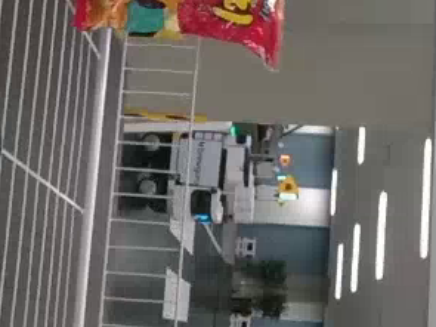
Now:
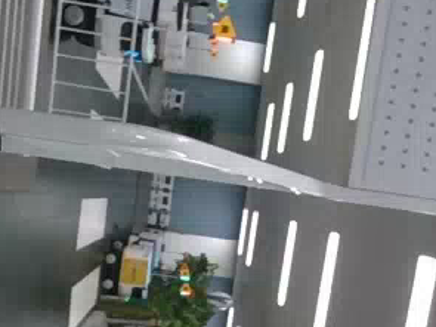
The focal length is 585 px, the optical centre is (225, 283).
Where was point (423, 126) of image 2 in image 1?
out of view
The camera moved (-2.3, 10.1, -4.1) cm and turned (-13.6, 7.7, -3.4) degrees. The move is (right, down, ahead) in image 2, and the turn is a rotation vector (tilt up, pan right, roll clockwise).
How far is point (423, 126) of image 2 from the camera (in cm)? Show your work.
Same point in image 1: out of view, so can't triangulate
Depth ~ 62.6 cm
